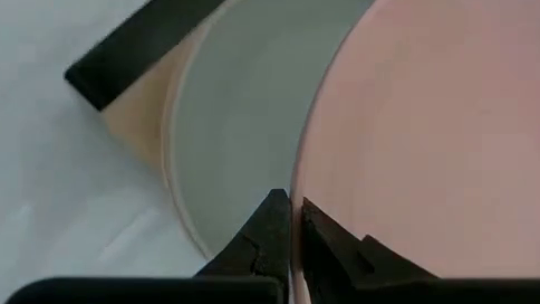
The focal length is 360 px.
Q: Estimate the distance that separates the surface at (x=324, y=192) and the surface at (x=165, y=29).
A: 15.3 cm
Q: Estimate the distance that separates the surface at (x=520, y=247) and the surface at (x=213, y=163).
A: 14.5 cm
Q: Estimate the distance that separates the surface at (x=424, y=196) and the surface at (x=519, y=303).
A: 11.3 cm
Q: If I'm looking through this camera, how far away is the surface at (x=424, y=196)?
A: 14.4 cm
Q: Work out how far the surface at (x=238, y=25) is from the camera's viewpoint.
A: 17.9 cm
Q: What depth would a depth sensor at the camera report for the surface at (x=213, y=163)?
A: 19.1 cm
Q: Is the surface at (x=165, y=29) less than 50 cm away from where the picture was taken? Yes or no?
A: yes
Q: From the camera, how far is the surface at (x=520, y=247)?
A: 16.3 cm
